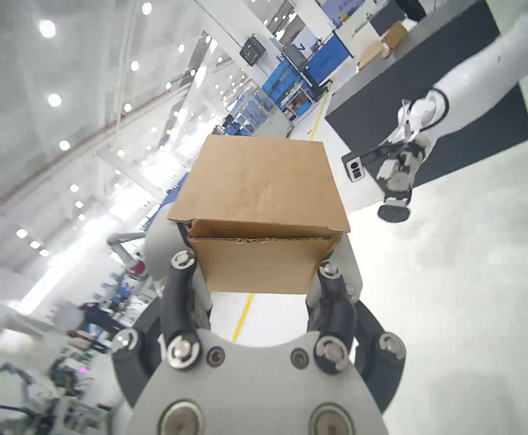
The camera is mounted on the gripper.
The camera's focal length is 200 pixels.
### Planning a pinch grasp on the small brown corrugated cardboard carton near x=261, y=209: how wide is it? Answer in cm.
About 8.4 cm.

